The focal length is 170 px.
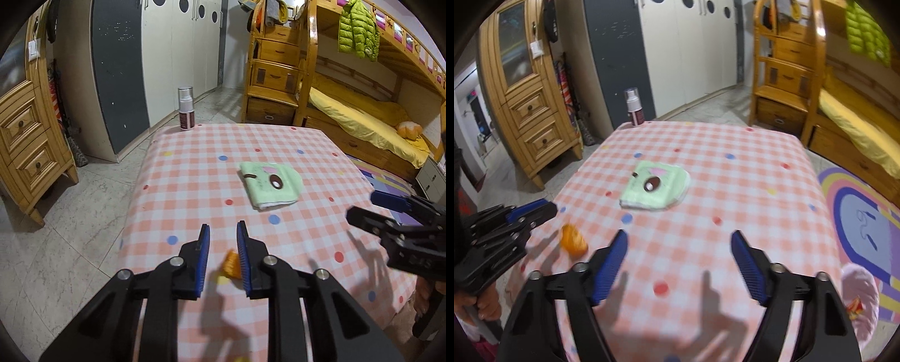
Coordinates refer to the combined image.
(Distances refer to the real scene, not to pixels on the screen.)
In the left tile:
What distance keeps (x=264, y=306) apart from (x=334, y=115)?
134.0 cm

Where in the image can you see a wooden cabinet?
(25, 139)

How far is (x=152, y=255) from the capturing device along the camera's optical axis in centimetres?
15.9

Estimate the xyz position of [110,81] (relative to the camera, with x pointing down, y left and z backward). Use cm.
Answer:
(-56.6, 59.8, -63.3)

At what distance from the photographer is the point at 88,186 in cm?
78.2

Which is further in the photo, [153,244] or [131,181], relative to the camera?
[131,181]

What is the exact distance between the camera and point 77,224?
1.989 feet

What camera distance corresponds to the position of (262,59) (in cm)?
143.3

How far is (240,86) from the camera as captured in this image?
2341 millimetres

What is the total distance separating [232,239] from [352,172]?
29.6cm

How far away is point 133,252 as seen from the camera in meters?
0.161

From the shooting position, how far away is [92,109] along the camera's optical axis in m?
0.670

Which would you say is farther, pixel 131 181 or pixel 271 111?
pixel 271 111

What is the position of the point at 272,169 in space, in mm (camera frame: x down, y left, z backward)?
(-28, -74, -246)

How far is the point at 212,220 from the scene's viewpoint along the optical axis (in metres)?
0.195

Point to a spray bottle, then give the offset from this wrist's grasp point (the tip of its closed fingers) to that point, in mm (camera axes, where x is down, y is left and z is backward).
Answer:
(185, 108), offset (-200, 76, -193)

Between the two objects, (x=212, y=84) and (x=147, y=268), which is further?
(x=212, y=84)

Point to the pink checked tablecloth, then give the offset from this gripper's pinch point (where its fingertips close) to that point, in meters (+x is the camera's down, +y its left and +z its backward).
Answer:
(195, 172), offset (-0.058, 0.040, -0.123)

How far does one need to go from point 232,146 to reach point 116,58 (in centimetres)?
90.0

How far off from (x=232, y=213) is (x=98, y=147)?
1082mm
